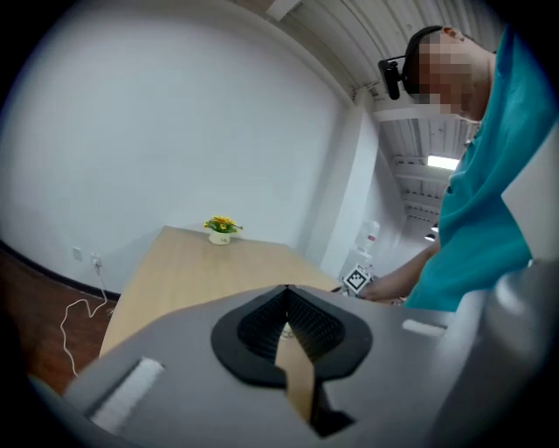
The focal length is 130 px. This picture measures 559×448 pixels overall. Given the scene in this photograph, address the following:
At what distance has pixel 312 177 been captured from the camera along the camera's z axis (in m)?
1.196

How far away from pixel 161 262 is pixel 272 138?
102.1 cm

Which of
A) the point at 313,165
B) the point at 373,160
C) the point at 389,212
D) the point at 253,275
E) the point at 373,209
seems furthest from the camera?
the point at 389,212

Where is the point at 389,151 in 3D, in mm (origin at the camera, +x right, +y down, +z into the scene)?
(2187, -1431, 2019)

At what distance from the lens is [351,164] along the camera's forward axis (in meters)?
1.138

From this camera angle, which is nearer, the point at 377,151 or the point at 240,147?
the point at 240,147

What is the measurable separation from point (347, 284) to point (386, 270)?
4631 millimetres

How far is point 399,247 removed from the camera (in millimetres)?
3850

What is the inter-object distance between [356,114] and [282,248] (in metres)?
1.673

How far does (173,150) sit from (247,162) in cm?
48.8

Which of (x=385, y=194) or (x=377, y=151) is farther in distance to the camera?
(x=385, y=194)

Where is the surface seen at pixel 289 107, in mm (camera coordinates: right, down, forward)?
(75, -950, 878)

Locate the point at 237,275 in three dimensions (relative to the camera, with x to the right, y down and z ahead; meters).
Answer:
(-0.188, 0.228, 0.537)

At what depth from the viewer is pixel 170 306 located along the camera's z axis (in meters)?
0.262

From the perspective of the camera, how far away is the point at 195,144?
0.662m

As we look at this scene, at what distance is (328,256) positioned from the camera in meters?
1.265

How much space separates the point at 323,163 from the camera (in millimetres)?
1222

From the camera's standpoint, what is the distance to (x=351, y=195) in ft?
3.997

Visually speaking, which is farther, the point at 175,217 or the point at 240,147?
the point at 240,147

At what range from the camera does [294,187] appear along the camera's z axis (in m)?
1.128

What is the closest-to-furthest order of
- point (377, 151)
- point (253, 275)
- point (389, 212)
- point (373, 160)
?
point (253, 275), point (373, 160), point (377, 151), point (389, 212)

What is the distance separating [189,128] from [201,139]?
0.339ft

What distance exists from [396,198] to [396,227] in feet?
3.719
